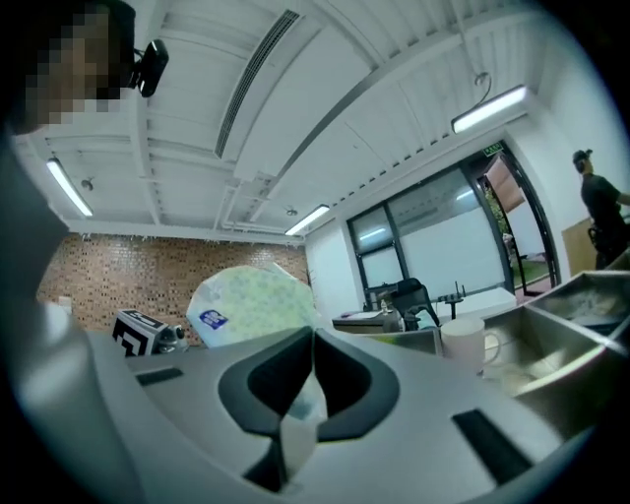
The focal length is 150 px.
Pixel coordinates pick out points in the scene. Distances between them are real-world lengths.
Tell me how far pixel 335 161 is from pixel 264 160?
3.733 ft

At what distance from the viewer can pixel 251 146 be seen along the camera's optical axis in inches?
48.26

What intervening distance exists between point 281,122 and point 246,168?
0.675 metres

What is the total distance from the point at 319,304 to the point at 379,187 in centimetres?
294.1

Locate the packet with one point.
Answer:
[256, 296]

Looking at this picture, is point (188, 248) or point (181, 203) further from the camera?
point (188, 248)

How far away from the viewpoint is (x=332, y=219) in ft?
11.195

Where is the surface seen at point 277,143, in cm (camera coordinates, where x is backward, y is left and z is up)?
(-126.7, 37.7, 108.5)

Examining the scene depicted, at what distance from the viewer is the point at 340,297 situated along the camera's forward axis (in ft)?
10.319

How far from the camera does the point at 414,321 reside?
1.162 metres

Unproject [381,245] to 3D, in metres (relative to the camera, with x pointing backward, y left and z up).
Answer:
(-2.860, -1.353, 0.122)

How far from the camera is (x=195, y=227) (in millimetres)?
2595

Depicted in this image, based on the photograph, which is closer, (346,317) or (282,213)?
(346,317)

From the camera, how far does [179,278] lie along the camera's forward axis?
7.401 ft

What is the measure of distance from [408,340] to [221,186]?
2733mm

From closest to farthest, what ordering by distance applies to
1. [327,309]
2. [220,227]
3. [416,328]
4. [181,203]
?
[416,328] < [181,203] < [220,227] < [327,309]

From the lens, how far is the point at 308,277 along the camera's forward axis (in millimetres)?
3918

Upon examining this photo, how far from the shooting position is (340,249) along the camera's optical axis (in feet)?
10.614
